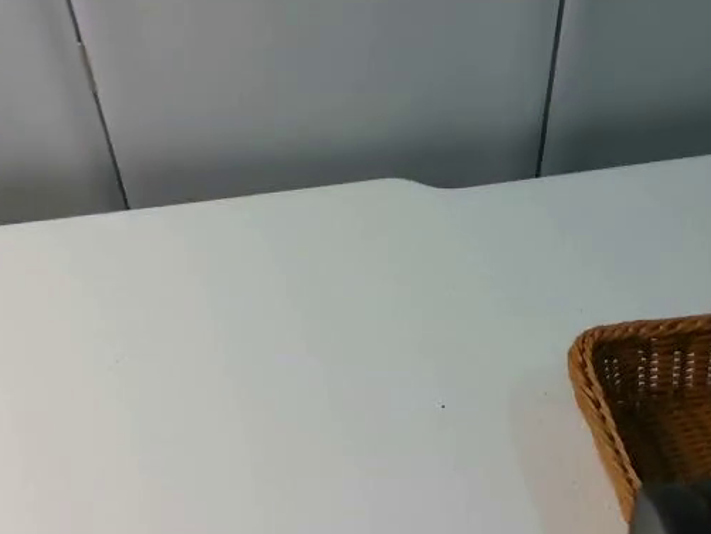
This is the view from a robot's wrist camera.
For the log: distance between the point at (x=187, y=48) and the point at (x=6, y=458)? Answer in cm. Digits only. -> 36.7
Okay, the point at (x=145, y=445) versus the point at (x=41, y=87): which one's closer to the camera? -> point at (x=145, y=445)
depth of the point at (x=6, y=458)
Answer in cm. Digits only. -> 57.4
